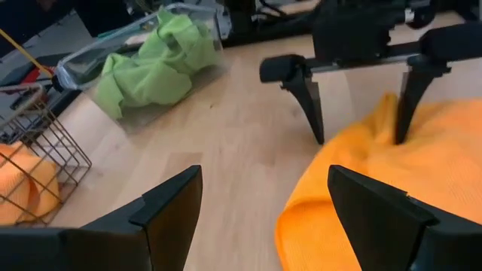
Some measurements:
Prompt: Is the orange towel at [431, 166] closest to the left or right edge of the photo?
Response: right

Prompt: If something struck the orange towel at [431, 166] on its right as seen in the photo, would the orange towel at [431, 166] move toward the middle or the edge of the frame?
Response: the middle

